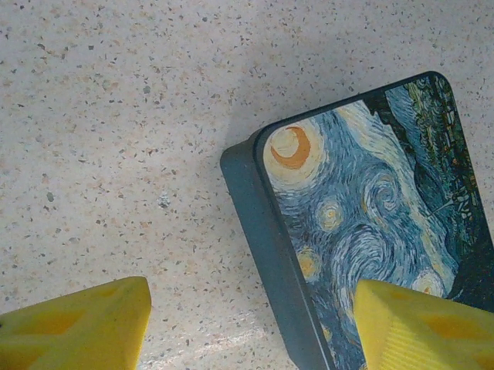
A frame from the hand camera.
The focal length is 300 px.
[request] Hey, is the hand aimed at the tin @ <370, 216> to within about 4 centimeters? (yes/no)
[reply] No
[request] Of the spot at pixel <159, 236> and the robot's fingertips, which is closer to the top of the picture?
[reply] The spot at pixel <159, 236>
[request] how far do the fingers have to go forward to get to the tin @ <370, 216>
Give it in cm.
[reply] 6.2 centimeters
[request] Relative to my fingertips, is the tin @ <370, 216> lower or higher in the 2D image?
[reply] Higher
